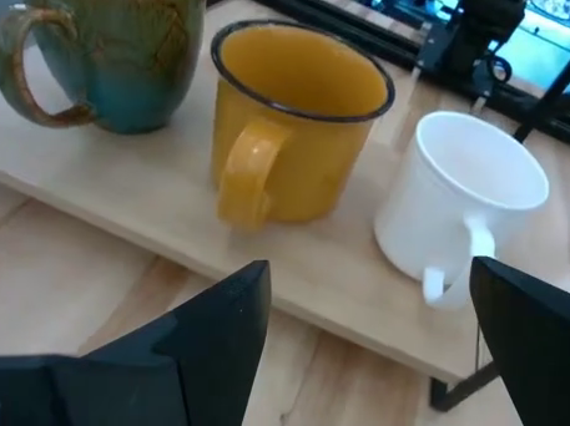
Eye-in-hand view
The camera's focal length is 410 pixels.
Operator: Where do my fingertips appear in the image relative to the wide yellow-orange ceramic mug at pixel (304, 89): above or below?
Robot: below
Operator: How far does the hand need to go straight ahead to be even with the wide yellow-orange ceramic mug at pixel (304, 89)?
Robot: 21.3 centimetres
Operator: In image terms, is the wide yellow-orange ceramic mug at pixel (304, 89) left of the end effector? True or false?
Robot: true
